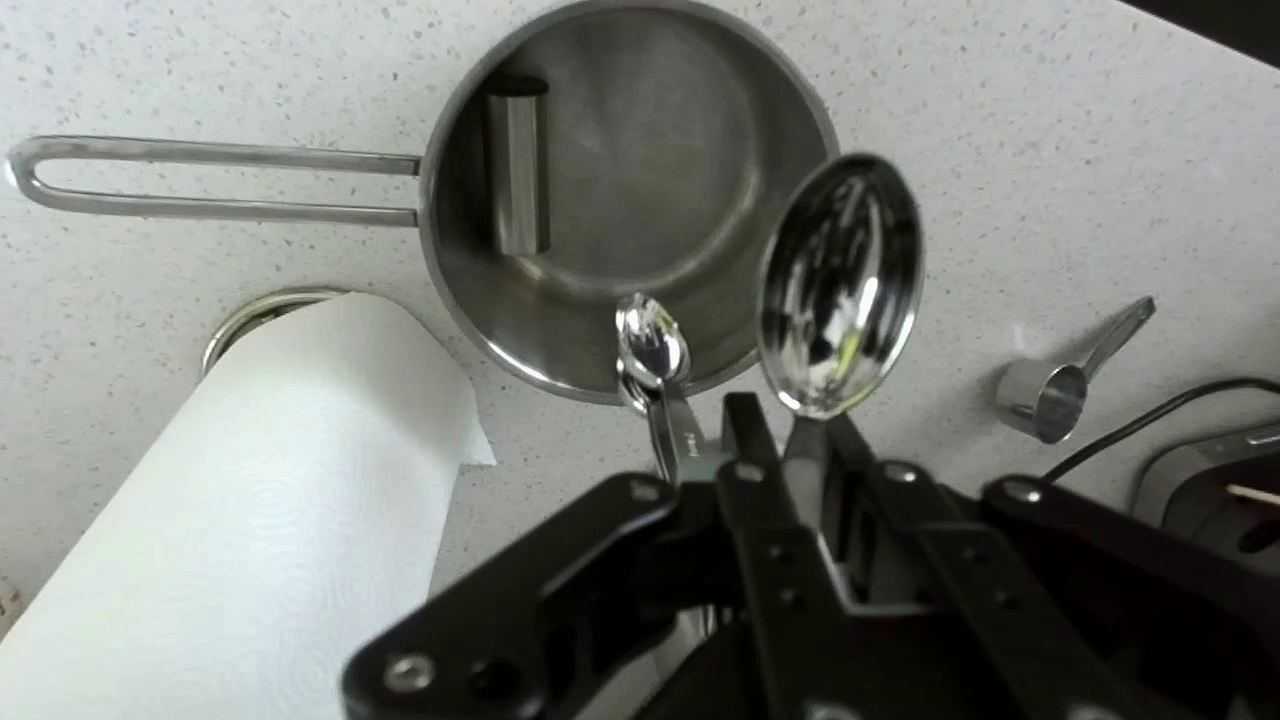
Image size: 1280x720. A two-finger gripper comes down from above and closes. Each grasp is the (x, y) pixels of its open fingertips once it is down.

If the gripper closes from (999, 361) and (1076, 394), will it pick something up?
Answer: Yes

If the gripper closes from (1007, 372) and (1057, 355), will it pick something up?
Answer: No

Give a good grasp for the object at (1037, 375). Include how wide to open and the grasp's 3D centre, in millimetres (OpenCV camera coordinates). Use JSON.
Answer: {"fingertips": [[1007, 431], [1071, 346]], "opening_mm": 71, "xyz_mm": [262, 19, 490]}

